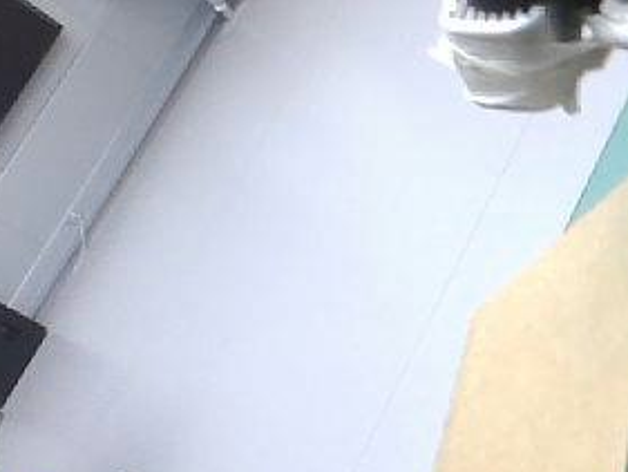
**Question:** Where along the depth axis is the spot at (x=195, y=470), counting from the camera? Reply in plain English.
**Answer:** Estimated at 316cm.

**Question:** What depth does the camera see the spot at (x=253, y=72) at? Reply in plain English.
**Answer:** That's 500cm.

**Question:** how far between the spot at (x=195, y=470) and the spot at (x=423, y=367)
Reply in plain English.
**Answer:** roughly 97cm

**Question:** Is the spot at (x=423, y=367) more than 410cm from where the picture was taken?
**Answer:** no

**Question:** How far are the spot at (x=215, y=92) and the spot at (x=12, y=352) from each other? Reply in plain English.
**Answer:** That's roughly 164cm.

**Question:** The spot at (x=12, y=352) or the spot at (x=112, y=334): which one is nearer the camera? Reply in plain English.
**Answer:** I'd say the spot at (x=112, y=334).

